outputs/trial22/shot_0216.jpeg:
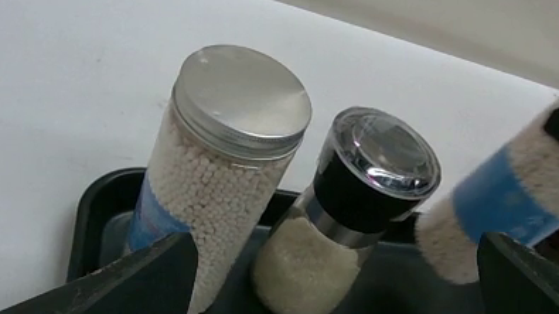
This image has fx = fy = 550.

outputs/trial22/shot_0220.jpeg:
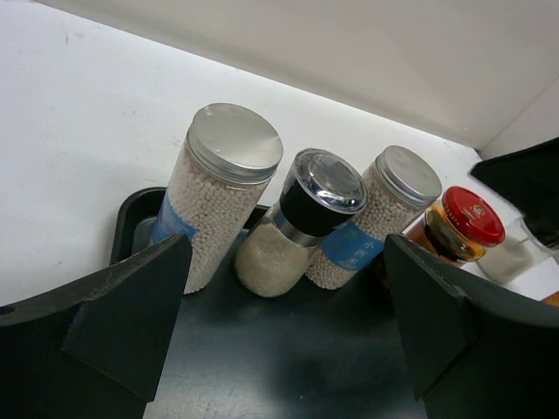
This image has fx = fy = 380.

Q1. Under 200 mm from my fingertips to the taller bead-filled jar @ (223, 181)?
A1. Yes

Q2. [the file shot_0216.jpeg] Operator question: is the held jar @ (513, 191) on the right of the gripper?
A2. Yes

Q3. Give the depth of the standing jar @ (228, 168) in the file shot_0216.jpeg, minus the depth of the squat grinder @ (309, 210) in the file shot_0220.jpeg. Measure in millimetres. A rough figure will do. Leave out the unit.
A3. -37

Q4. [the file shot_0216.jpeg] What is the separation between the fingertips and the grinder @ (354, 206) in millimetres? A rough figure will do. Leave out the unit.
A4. 123

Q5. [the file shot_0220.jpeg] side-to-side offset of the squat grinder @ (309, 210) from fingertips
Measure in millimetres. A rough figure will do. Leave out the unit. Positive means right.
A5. +13

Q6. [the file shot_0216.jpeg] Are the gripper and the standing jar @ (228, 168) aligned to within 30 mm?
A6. No

